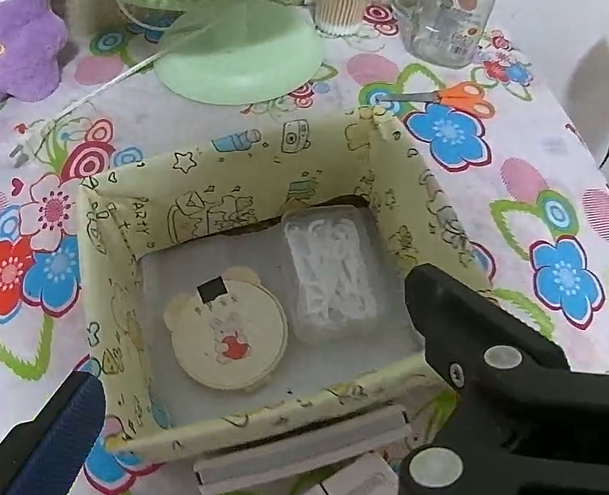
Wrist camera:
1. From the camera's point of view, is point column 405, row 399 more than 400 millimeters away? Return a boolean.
false
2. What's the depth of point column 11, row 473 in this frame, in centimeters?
~6.4 centimeters
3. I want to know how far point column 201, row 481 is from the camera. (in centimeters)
~20.9 centimeters
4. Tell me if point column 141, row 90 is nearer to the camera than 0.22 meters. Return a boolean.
false
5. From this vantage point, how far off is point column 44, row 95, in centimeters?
~38.7 centimeters
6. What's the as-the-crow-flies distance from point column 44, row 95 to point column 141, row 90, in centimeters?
~11.0 centimeters
